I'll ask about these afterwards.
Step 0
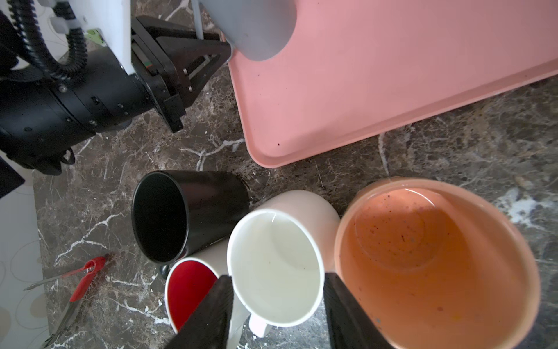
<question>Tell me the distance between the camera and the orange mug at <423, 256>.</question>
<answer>approx. 17.1 cm</answer>
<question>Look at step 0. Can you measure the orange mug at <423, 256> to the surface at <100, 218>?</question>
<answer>approx. 53.0 cm</answer>
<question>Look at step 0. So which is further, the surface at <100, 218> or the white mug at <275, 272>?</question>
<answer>the surface at <100, 218></answer>
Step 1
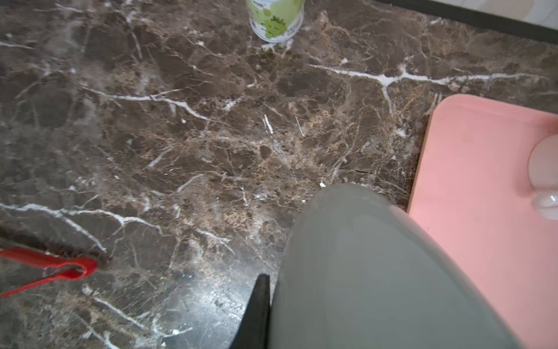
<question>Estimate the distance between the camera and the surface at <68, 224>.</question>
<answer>approx. 27.7 cm</answer>
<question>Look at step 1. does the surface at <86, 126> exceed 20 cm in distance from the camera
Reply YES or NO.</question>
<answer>YES</answer>
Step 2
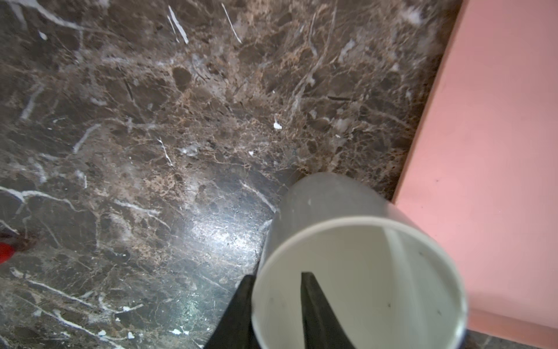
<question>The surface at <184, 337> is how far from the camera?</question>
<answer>approx. 23.1 cm</answer>
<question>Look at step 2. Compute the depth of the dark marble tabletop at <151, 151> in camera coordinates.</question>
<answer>approx. 17.7 cm</answer>
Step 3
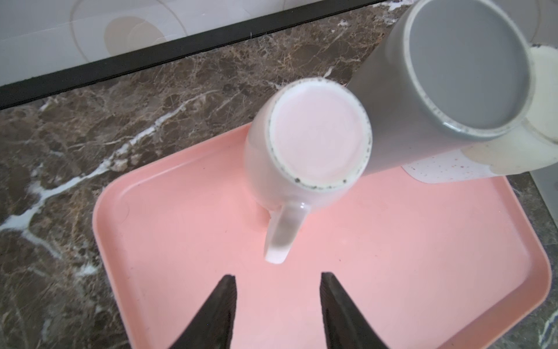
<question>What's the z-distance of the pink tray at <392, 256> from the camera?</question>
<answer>approx. 19.4 cm</answer>
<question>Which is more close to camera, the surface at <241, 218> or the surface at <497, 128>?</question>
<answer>the surface at <497, 128></answer>
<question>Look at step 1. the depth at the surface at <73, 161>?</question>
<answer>approx. 28.2 cm</answer>
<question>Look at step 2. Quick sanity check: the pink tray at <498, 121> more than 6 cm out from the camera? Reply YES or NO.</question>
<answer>YES</answer>
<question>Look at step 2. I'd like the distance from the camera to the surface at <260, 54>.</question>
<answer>approx. 14.9 cm</answer>
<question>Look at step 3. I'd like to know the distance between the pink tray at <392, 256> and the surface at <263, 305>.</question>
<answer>approx. 13.2 cm</answer>
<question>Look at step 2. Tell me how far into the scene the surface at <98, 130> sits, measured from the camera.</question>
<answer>approx. 17.8 cm</answer>
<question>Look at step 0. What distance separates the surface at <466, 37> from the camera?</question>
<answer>approx. 16.4 cm</answer>
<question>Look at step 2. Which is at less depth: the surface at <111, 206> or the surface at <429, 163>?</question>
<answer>the surface at <429, 163></answer>
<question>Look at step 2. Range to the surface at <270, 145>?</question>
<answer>approx. 16.5 cm</answer>
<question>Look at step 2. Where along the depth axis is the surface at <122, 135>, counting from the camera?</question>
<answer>approx. 17.6 cm</answer>
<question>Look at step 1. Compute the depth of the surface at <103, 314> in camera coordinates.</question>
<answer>approx. 26.7 cm</answer>
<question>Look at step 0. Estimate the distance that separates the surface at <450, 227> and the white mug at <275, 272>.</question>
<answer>approx. 16.1 cm</answer>
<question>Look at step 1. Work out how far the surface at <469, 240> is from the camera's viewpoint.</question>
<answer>approx. 23.2 cm</answer>
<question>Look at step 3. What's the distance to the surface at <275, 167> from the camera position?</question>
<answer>approx. 8.8 cm</answer>
